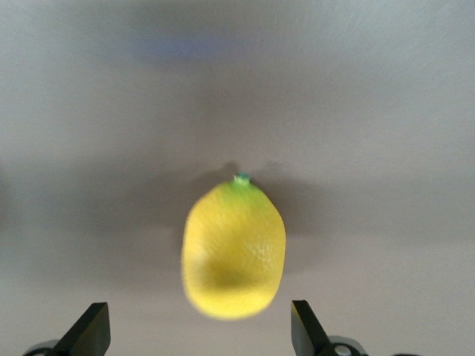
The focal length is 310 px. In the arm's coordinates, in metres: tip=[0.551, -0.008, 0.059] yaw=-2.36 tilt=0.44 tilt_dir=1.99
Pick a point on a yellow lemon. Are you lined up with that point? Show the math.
Yellow lemon: at (235, 248)
Going straight down, the gripper lands at: (202, 299)
Error right in the image ~ 0.015 m
Error up in the image ~ 0.030 m
Image right, in the arm's axes = (cos(yaw), sin(yaw)) = (cos(-2.36), sin(-2.36)) = (-0.710, -0.704)
Image up, in the arm's axes = (-sin(yaw), cos(yaw)) = (0.704, -0.710)
Move = error right * image right + error up * image up = 0.015 * (-0.710, -0.704) + 0.030 * (0.704, -0.710) = (0.010, -0.032) m
New position = tip + move = (0.551, -0.008) + (0.010, -0.032) = (0.561, -0.040) m
Distance to move = sqrt(0.010**2 + (-0.032)**2) = 0.034 m
Lined up (within 0.02 m)? 0.034 >= 0.02, so no
